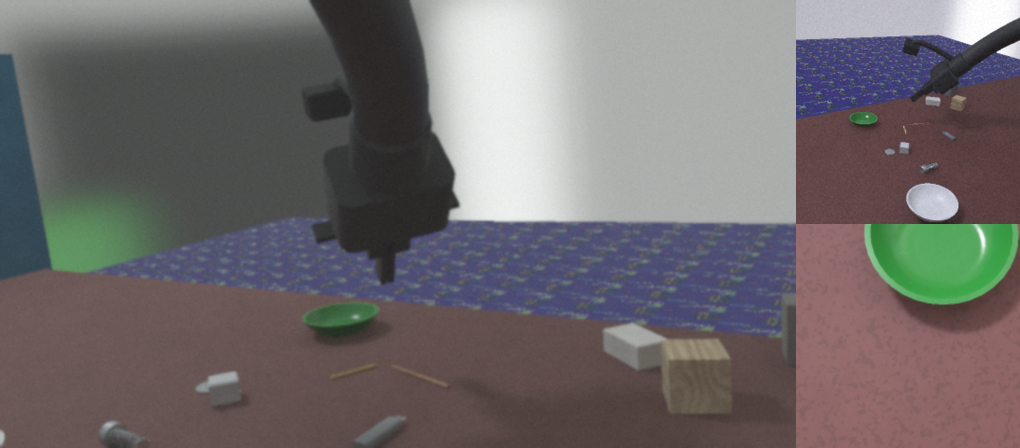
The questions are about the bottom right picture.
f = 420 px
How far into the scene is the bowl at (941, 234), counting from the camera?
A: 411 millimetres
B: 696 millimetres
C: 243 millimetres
C
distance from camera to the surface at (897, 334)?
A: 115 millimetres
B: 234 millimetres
B
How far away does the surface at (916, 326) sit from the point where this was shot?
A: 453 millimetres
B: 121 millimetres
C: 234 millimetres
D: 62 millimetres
C
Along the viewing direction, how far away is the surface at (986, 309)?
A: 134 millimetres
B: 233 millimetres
B
